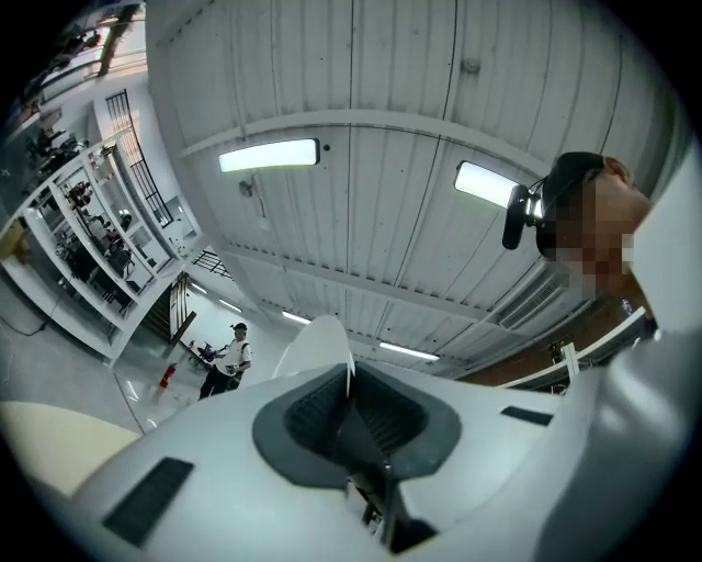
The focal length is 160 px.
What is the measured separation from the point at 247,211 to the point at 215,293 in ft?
16.75

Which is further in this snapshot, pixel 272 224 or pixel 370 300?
pixel 370 300

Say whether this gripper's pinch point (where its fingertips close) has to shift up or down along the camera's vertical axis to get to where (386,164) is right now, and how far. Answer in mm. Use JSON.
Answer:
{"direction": "up", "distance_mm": 1103}

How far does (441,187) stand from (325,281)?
1.96 m

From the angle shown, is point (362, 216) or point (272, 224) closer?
point (362, 216)

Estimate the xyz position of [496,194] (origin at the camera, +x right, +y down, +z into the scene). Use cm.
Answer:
(98.8, -58.6, 84.1)

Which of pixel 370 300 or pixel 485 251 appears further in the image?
pixel 370 300

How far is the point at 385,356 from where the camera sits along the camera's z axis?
4886mm

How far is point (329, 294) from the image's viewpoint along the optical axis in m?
3.23

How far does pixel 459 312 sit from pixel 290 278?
3072mm

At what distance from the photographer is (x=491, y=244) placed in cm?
146.9

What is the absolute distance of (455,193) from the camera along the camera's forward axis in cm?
127.6

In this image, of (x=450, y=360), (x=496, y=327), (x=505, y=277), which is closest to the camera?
(x=505, y=277)

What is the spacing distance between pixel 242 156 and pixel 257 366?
5.33 m

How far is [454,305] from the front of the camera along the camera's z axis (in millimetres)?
2279

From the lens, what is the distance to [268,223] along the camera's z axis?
1888mm

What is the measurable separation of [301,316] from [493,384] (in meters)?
4.44

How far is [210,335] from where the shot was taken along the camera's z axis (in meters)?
4.56

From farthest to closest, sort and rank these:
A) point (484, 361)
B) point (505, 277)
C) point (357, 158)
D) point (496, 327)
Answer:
point (484, 361)
point (496, 327)
point (505, 277)
point (357, 158)

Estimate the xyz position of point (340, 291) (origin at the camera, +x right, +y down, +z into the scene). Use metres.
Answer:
(-0.185, 0.192, 3.031)

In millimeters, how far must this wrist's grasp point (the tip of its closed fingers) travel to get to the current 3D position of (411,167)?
1640

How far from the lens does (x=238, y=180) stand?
1.84 meters

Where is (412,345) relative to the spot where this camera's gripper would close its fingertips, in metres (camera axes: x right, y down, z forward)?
(1.533, 1.540, 3.730)

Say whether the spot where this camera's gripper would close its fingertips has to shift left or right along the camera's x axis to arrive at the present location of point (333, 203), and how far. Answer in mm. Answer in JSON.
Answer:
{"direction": "left", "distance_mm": 196}

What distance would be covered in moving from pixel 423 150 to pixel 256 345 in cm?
605.3

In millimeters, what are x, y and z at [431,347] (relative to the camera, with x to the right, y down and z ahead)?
(1957, 1610, 3650)

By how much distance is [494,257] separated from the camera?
156.1cm
